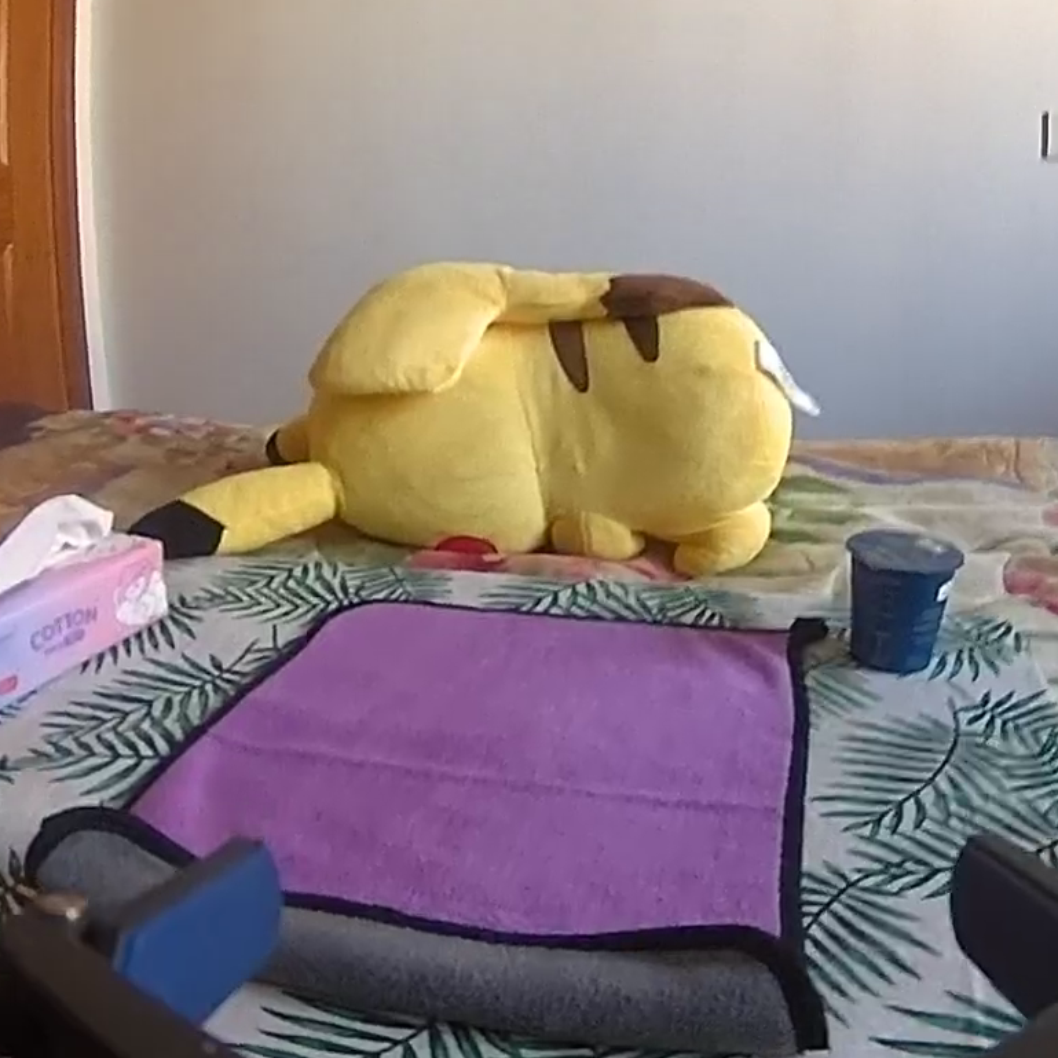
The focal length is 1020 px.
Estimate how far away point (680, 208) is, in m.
1.630
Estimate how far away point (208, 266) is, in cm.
179.8
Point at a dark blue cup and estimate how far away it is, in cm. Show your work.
Location: (901, 577)
Edge pixels: (876, 669), (910, 533)
Size in the image = √((910 - 876)² + (669 - 533)²) = 140 px
Physical size ≈ 7.9 cm
Distance = focal length · physical size / size in the image = 1020 · 7.9 / 140 = 57.6 cm
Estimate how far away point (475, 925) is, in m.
0.350
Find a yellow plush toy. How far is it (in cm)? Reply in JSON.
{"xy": [519, 409], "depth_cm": 74.8}
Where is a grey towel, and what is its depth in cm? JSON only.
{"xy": [718, 1005], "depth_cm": 29.2}
